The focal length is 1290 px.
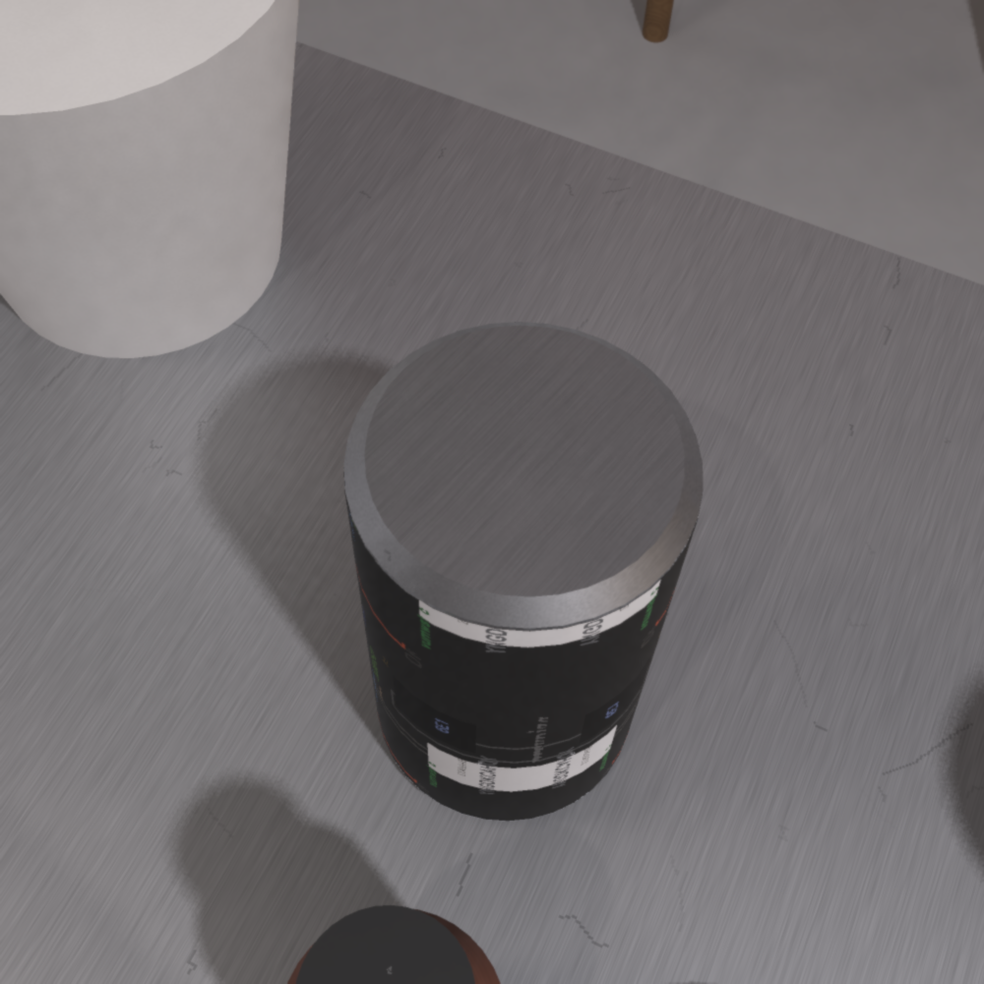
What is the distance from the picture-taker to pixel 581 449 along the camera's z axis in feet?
0.767

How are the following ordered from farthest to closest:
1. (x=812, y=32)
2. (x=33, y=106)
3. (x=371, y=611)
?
(x=812, y=32), (x=33, y=106), (x=371, y=611)

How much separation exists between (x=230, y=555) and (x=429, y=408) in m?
0.139

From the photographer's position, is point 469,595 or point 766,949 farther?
point 766,949

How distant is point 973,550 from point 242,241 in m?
0.225

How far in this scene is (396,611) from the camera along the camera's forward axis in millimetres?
236

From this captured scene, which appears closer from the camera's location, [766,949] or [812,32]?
[766,949]

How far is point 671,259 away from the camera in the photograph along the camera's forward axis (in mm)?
417

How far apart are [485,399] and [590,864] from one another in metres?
0.136

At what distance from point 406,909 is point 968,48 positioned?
4.577 feet

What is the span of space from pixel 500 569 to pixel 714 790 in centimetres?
13.5

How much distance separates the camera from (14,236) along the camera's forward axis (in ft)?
1.087

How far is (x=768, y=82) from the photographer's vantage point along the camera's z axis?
1.354 meters

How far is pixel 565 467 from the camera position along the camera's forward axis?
0.232m

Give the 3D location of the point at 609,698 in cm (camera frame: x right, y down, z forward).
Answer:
(2.4, 4.2, 26.4)

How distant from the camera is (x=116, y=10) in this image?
301 mm

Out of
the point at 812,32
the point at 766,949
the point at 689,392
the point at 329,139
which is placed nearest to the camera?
the point at 766,949

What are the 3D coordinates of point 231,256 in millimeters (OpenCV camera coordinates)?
(-74, -67, 369)

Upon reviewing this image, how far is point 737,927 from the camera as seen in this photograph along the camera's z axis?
31.0 cm

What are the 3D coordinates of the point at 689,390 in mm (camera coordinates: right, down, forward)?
(60, -31, 391)

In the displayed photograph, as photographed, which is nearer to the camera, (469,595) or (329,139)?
(469,595)

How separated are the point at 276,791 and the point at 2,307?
18.2cm

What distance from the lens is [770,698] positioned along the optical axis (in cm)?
34.0
